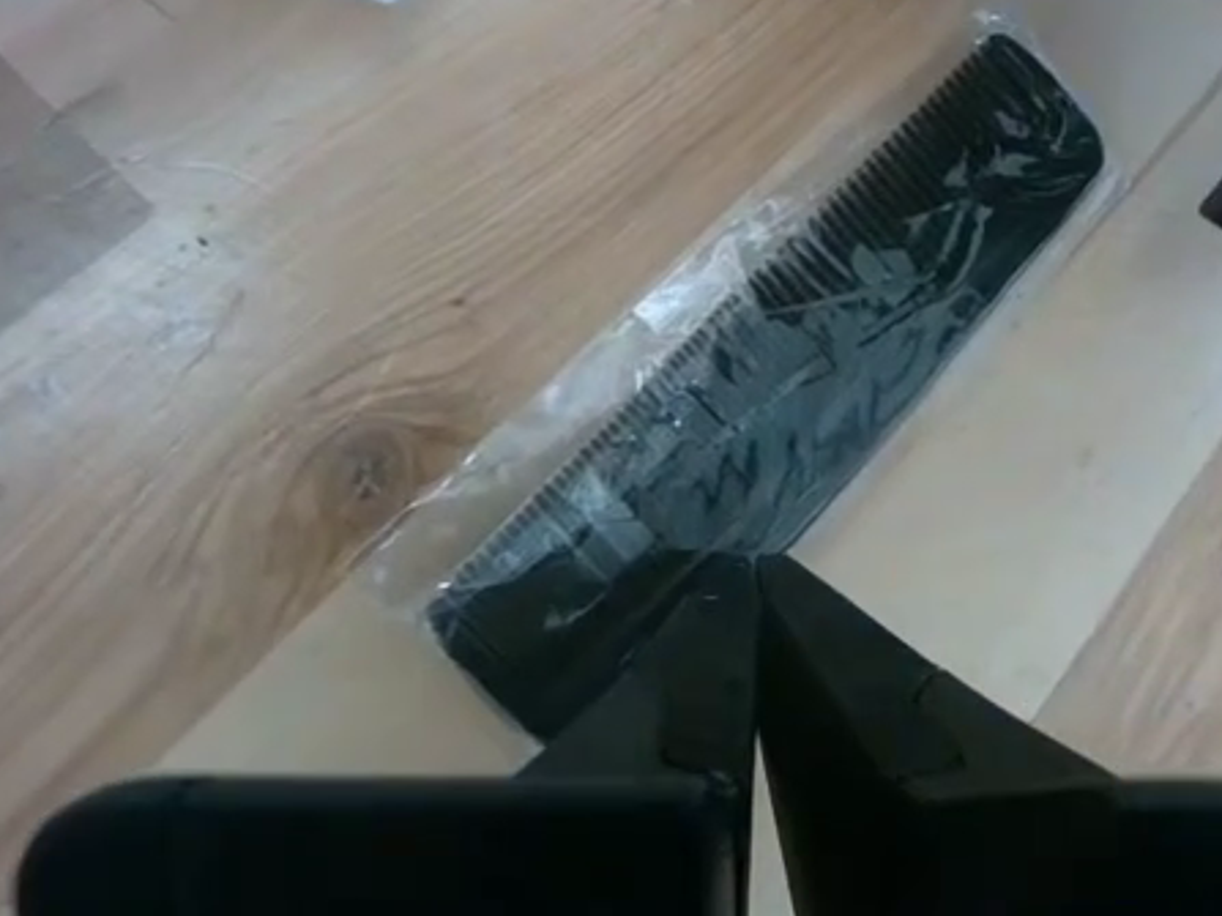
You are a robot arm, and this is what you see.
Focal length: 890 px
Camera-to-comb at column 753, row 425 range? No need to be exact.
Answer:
12 centimeters.
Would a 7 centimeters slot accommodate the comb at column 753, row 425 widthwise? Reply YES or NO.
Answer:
YES.
